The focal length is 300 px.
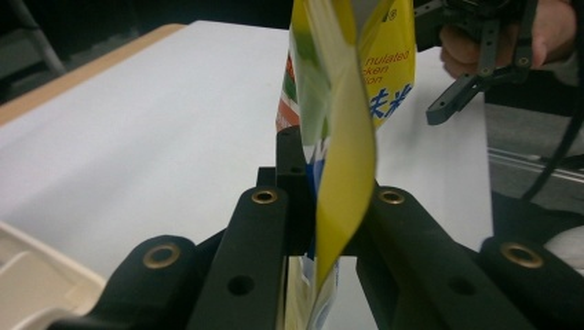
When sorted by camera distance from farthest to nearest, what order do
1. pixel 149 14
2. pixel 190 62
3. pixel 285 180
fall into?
pixel 149 14
pixel 190 62
pixel 285 180

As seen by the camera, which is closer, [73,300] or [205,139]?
[73,300]

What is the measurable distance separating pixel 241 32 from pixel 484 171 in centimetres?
45.1

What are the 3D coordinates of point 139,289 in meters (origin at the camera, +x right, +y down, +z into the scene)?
(-0.027, 0.022, 0.053)

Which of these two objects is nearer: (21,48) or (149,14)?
(149,14)

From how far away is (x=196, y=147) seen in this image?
304mm

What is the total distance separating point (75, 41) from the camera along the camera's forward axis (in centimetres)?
202.7

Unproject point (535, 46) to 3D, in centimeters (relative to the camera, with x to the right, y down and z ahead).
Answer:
(17.6, -8.7, 21.5)

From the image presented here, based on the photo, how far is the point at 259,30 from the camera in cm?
54.1

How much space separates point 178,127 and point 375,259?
0.997ft

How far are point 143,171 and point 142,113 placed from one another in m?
0.104

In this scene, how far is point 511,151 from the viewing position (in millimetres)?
1384

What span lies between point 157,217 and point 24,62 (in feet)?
6.001

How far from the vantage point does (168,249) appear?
0.063 meters

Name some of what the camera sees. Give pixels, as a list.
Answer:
- yellow foil [340,171]

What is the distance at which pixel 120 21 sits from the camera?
232.8 cm

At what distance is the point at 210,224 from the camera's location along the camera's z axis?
236 millimetres

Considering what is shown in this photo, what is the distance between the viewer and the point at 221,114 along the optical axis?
0.346 m
